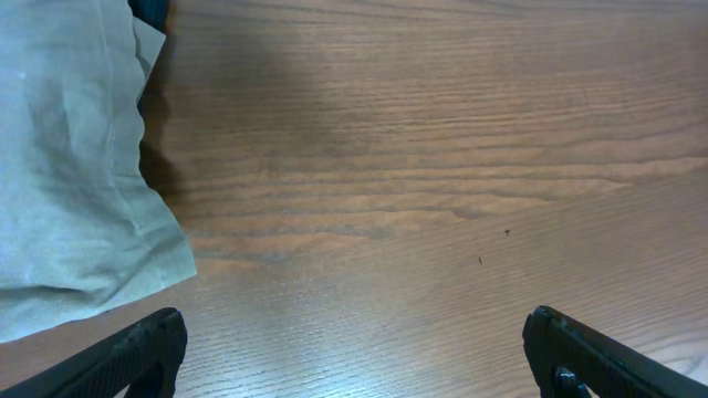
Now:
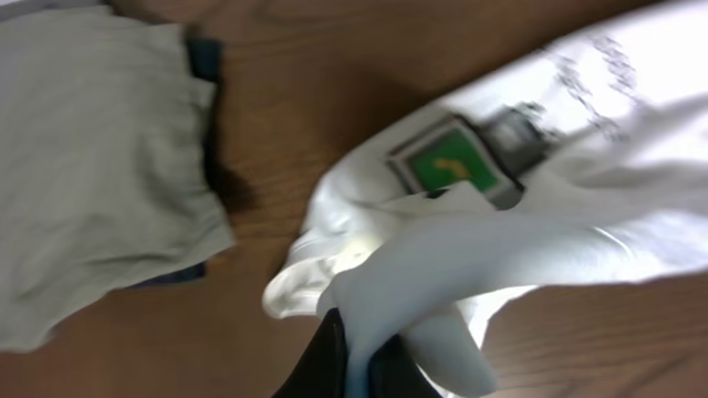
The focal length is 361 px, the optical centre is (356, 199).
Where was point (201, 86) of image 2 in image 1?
[150, 35]
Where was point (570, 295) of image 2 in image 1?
hidden
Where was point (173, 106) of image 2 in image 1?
[109, 50]
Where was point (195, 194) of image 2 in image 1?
[130, 191]
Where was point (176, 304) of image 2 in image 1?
[47, 354]
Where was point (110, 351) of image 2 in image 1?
out of view
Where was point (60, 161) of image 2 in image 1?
out of view
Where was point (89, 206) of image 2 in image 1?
out of view
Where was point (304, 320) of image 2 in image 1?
hidden
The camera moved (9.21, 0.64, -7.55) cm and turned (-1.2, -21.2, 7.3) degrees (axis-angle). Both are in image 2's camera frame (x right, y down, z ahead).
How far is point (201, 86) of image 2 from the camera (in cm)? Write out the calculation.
Same point in image 1: (150, 35)
Lens distortion: small
With the camera's turn undone = (150, 35) rotated by (1.2, 21.2, -7.3) degrees = (284, 64)
Parallax in x = 284 - 201 = 83 px
Pixels from centre = 284 - 356 = -72 px
Depth = (focal length * move right - pixels from centre * move ahead) / parallax = (361 * 9.21 - (-72) * (-7.55)) / 83 = (3324.81 - 543.6) / 83 = 2781.21 / 83 = 33.5 cm
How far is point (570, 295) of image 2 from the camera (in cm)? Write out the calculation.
Same point in image 1: hidden, so can't triangulate
Depth by eye ≈ 30.8 cm
